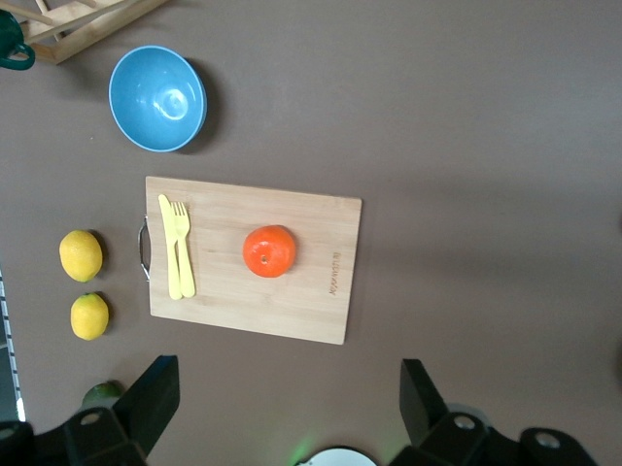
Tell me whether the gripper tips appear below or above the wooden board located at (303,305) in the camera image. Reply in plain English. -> The gripper tips appear below the wooden board located at (303,305) in the camera image.
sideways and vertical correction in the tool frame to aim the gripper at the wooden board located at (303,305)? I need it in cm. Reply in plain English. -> It's 0.7 cm left and 8.5 cm down.
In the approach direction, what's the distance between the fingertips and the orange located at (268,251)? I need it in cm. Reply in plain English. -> 35.9 cm in the pointing direction.
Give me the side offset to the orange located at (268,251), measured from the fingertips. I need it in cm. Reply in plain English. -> Close to 5.3 cm left.
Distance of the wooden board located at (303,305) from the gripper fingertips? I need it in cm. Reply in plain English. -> 44.0 cm in a straight line.
